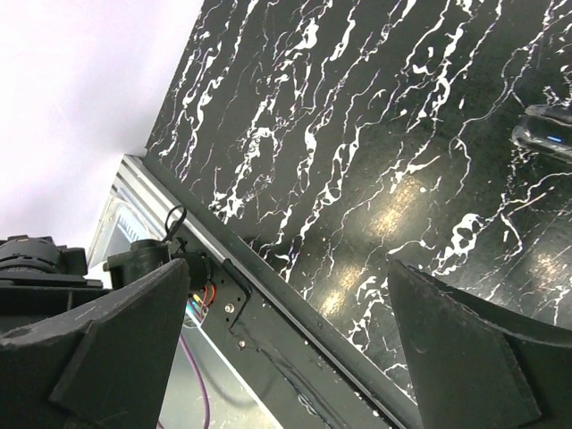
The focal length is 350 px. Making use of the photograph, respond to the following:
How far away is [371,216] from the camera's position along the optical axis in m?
0.410

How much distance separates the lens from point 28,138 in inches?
22.16

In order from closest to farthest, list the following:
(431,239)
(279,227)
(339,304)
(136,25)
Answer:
(431,239), (339,304), (279,227), (136,25)

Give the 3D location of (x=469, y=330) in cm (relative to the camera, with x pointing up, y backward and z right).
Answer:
(-2.6, -8.0, 4.2)

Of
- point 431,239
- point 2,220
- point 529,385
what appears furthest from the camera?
point 2,220

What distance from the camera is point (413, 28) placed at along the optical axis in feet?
1.270

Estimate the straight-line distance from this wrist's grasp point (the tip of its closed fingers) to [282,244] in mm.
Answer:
330

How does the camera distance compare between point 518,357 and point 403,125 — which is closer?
point 518,357

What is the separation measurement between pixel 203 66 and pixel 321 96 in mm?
240

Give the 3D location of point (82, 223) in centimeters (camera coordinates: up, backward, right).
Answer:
(-1.2, -72.5, -43.2)

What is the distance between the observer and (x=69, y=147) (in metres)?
0.615

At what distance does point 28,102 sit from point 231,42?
32.7cm

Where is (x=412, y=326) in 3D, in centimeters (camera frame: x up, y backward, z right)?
(-3.6, -11.7, 4.1)

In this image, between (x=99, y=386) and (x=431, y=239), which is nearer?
(x=99, y=386)

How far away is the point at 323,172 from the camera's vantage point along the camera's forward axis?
446 mm

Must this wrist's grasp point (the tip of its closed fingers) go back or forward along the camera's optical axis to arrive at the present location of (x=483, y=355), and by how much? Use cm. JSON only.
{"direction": "back", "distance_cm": 7.5}

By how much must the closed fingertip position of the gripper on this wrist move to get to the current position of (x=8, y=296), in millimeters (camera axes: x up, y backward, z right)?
(-22, -34, -147)

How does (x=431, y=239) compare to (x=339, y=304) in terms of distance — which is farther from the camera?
(x=339, y=304)

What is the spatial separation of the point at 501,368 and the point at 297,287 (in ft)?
1.320

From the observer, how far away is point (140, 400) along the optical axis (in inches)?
3.96

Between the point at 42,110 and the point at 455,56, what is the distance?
0.598m

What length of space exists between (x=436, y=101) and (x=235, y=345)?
1.372 ft

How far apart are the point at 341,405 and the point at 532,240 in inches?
11.10

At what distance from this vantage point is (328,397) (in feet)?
1.425

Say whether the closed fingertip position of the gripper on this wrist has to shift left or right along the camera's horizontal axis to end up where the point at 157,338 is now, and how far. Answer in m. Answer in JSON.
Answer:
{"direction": "left", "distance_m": 0.041}

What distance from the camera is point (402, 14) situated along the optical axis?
394 millimetres

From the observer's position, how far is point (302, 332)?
462mm
